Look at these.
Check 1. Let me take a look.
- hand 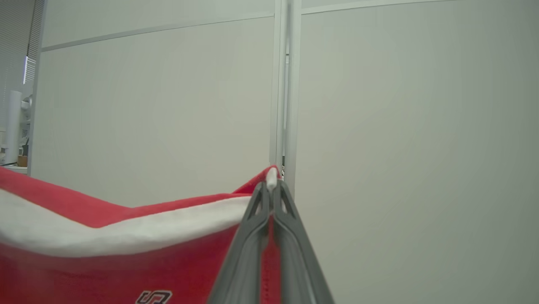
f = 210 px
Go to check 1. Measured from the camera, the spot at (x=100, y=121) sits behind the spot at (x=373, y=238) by 0.204 m.
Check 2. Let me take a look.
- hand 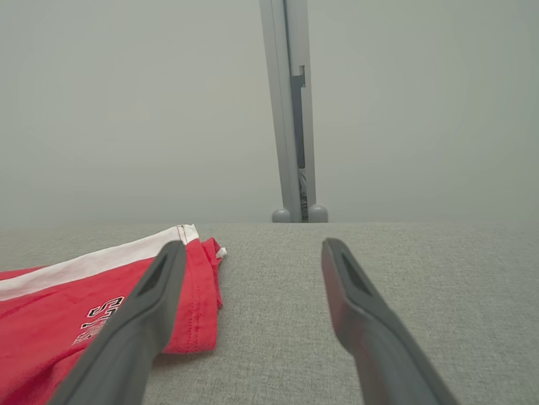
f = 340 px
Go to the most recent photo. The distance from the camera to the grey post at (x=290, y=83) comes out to 0.606 m.
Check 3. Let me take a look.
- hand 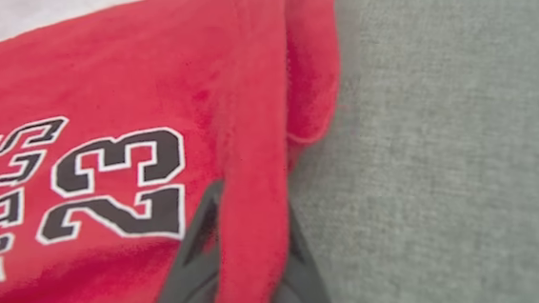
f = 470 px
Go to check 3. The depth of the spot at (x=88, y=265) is 0.092 m.
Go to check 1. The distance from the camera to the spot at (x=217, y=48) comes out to 0.647 m.
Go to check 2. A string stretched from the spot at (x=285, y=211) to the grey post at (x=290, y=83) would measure 0.248 m.
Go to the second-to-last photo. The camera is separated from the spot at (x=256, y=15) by 0.556 m.
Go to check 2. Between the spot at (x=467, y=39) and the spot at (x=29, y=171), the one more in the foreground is the spot at (x=467, y=39).
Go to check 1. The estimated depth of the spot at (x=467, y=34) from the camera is 0.485 m.
